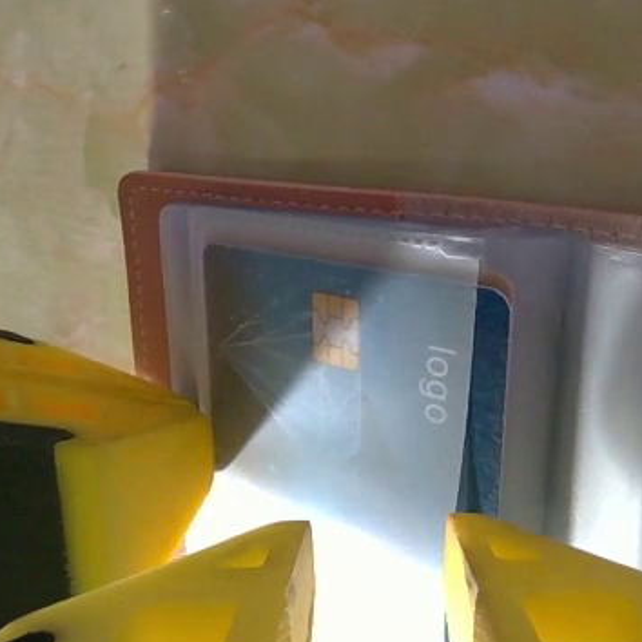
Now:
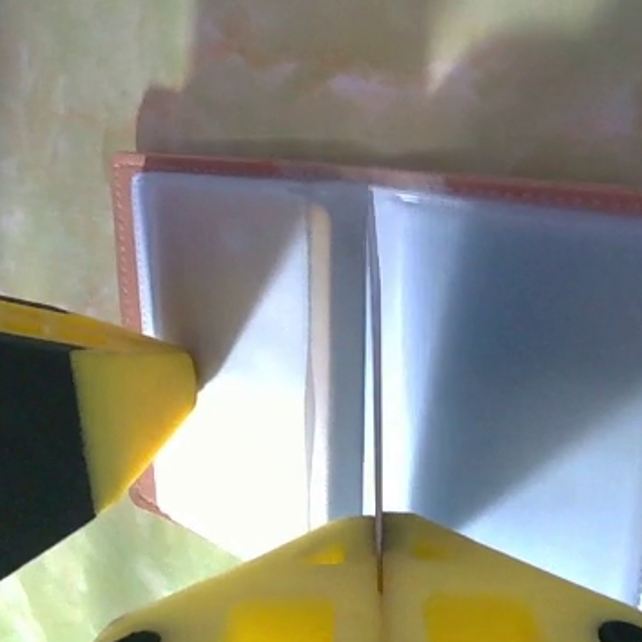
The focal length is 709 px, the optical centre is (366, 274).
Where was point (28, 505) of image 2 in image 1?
moved
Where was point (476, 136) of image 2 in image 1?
out of view
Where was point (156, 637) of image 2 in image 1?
on the gripper
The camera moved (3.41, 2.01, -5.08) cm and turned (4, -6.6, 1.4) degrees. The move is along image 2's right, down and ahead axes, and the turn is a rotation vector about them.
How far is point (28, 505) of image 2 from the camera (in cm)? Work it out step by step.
Same point in image 1: it moved, so can't triangulate
Depth by eye ≈ 13.6 cm
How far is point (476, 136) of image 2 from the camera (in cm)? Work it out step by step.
Same point in image 1: out of view, so can't triangulate
Depth by eye ≈ 13.2 cm
